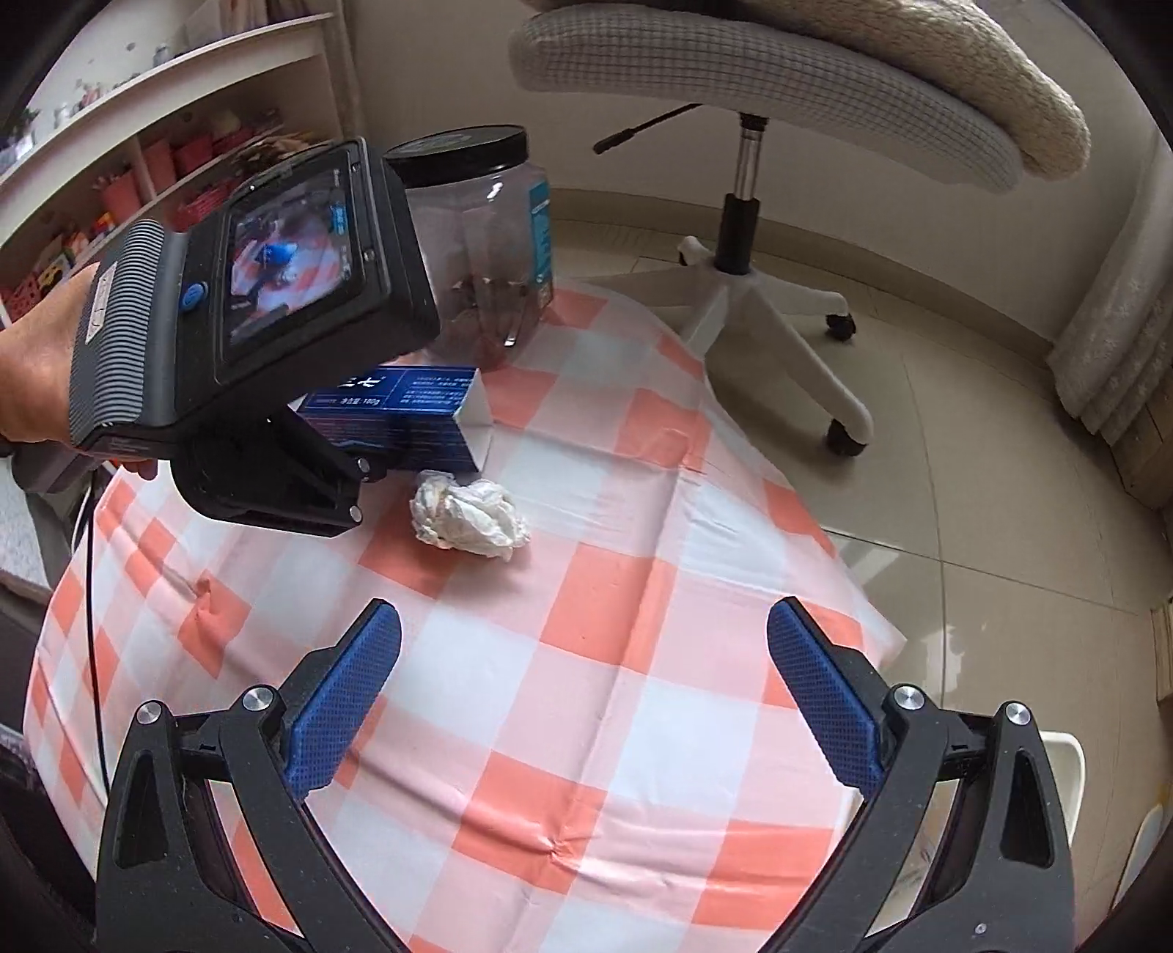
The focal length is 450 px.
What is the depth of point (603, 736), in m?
0.173
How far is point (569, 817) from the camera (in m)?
0.151
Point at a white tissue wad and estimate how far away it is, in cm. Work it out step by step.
Pixel: (474, 517)
Opposite edges: (464, 550), (477, 480)
Span in the image = √((477 - 464)² + (550 - 480)²) = 71 px
True span ≈ 3.4 cm
Depth = focal length × true span / span in the image = 450 × 3.4 / 71 = 21.5 cm
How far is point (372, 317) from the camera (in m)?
0.096
